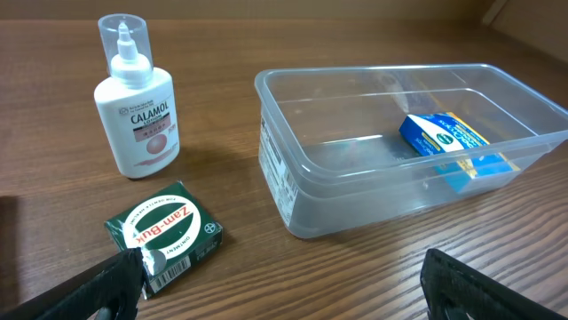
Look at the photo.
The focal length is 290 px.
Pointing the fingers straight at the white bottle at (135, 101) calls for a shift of 4.5 inches to the left and 0.7 inches up.
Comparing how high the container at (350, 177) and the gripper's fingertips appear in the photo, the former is higher.
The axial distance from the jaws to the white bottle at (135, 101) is 5.7 inches.
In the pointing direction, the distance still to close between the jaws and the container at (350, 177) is 3.7 inches.
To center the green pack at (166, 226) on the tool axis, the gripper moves 3.5 inches to the left and 2.6 inches down.
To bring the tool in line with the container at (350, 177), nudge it right.
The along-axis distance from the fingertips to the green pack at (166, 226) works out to 4.0 inches.
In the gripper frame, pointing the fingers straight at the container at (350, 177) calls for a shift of 1.7 inches to the right and 0.8 inches down.
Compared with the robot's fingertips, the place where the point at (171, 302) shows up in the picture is lower.
